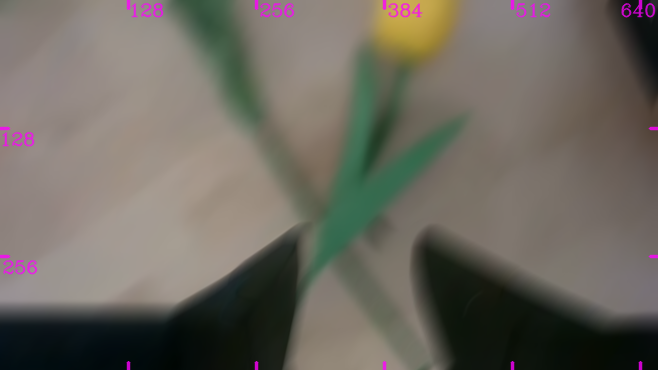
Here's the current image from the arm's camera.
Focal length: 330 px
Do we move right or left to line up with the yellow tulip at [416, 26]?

right

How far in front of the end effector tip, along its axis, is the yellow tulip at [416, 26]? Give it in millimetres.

52

